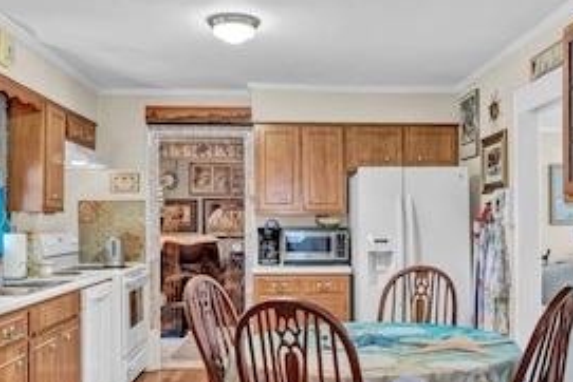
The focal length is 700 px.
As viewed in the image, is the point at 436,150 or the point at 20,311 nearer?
the point at 20,311

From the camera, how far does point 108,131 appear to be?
6.17 meters

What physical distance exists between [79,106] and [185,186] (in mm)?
3370

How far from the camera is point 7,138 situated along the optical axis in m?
4.92

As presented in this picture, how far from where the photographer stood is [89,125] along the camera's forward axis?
5923 mm

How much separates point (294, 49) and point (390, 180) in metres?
1.33

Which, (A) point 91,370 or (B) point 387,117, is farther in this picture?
(B) point 387,117

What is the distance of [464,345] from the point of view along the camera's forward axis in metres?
2.88

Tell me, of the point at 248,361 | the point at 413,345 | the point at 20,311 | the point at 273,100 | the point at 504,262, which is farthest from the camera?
the point at 273,100

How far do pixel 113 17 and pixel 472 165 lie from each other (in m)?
3.03

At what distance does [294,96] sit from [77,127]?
1770 mm

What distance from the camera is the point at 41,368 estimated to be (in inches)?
148

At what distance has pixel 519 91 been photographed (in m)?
4.50

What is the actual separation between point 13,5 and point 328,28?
5.77 feet

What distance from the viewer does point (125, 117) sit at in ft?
20.3

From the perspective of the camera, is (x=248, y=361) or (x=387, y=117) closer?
(x=248, y=361)

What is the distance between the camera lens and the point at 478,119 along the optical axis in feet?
17.7

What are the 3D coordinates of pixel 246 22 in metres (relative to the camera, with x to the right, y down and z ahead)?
(-0.22, -0.94, 3.98)

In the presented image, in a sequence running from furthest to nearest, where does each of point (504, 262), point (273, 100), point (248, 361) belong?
1. point (273, 100)
2. point (504, 262)
3. point (248, 361)

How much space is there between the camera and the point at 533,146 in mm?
4512

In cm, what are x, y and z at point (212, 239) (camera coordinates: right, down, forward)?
(-90, 62, 873)

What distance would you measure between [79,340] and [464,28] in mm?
3099

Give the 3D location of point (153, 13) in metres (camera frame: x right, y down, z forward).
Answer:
(-0.73, -0.98, 3.99)
